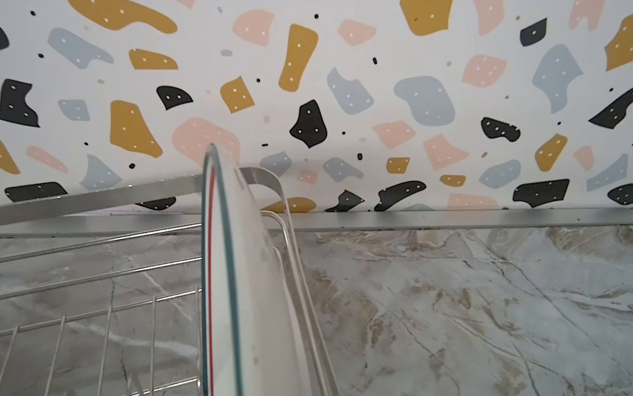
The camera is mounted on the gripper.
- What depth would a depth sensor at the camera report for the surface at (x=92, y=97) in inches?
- ~12 inches.
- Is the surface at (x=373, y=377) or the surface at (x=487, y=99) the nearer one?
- The surface at (x=373, y=377).
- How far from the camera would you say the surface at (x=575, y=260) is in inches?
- ~13 inches.
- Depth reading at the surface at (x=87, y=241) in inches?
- ~14 inches.
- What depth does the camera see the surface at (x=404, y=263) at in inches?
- ~13 inches.
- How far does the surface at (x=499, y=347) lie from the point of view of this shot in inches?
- ~11 inches.
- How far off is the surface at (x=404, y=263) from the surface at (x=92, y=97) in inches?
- ~11 inches.
